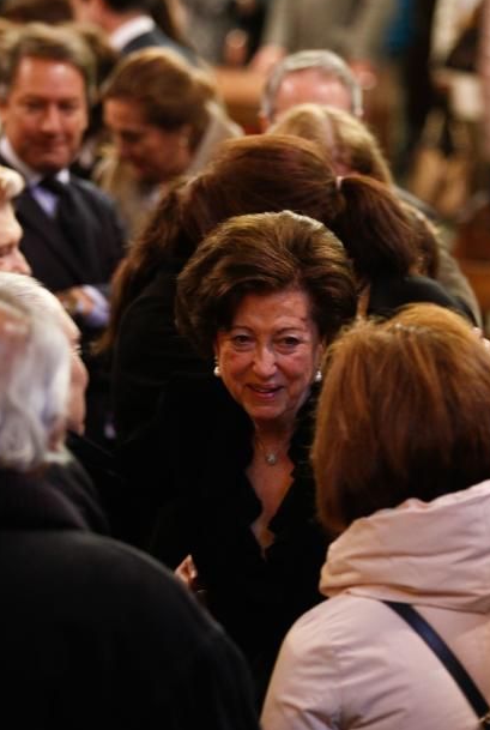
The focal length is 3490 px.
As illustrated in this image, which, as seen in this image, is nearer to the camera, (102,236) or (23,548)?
(23,548)

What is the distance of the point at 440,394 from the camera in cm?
523

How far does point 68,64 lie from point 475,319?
3.13 m

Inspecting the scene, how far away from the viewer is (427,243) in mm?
8344

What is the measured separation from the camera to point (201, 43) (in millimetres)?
21925

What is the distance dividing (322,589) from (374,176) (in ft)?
13.0

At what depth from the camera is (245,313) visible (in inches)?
254

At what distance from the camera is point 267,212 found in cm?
701

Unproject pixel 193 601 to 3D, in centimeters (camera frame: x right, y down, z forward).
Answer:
(-7, 32, 473)

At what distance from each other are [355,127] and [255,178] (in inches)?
74.7

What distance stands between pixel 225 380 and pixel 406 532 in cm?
144

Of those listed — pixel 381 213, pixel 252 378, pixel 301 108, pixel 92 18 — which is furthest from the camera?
pixel 92 18

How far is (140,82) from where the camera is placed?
11.2 m

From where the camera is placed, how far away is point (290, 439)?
6590mm

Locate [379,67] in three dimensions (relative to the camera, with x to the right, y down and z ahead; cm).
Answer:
(82, -182, 2141)

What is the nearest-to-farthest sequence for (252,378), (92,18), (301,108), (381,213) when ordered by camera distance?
(252,378) → (381,213) → (301,108) → (92,18)

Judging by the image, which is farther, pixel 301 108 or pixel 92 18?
pixel 92 18

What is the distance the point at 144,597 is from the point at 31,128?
20.9ft

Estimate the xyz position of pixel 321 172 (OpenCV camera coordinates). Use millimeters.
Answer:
(164, -412, 7446)

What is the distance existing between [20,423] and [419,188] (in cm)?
1846

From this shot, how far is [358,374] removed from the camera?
5.33 meters

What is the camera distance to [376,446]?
5.21 metres

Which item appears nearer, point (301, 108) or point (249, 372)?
point (249, 372)
